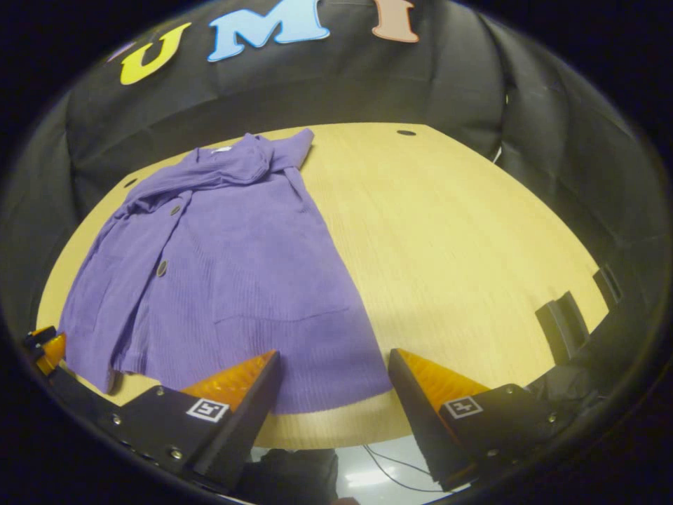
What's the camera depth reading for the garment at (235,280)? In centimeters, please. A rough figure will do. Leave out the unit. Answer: 17
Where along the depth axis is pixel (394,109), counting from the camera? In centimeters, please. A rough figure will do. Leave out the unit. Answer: 57
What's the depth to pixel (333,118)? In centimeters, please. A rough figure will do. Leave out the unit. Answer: 58
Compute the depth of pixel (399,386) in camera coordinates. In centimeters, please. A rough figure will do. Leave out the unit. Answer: 11
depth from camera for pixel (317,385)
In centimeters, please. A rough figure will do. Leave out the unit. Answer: 12
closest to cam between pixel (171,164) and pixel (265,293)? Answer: pixel (265,293)
